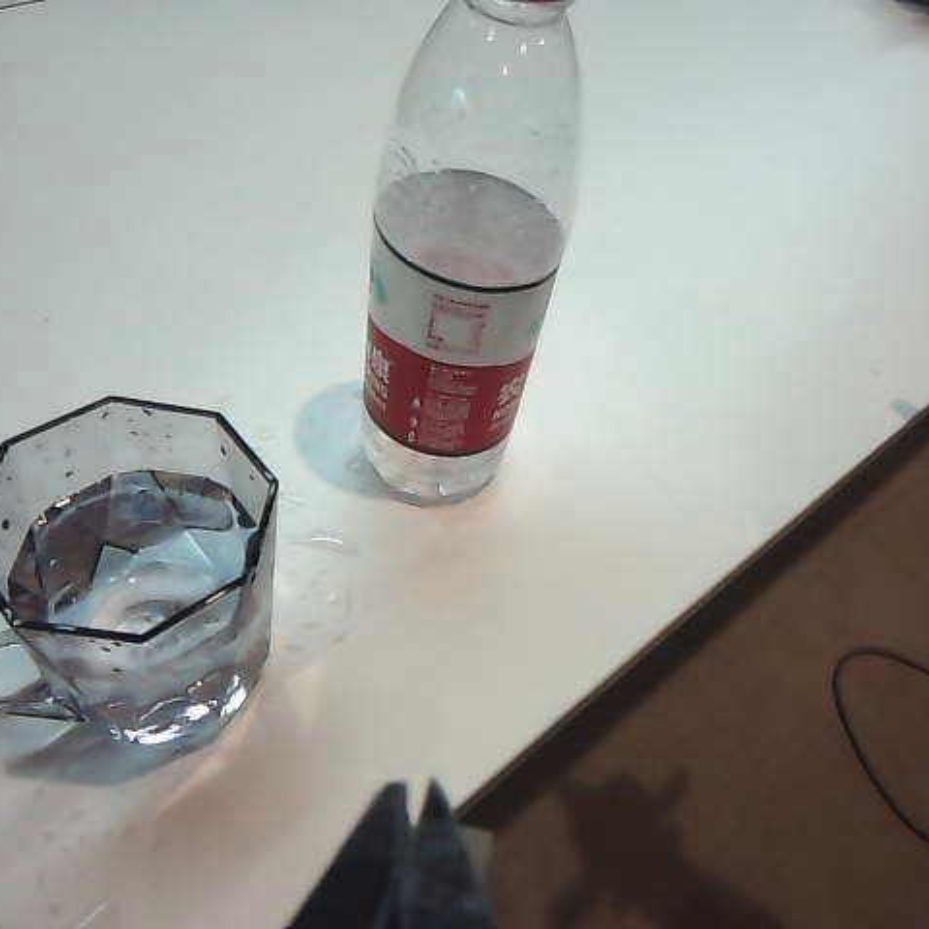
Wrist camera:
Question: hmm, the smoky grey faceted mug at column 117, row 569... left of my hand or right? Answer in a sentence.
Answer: Relative to the gripper, the smoky grey faceted mug at column 117, row 569 is on the left.

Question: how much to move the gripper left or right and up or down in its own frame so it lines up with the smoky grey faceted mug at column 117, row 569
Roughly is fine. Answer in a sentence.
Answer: The sideways and vertical offset from the gripper's axis to the smoky grey faceted mug at column 117, row 569 is 13cm to the left and 10cm down.

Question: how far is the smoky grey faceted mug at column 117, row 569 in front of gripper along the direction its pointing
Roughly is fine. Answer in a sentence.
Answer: For the fingertips to be even with the smoky grey faceted mug at column 117, row 569, the arm must advance 19cm.

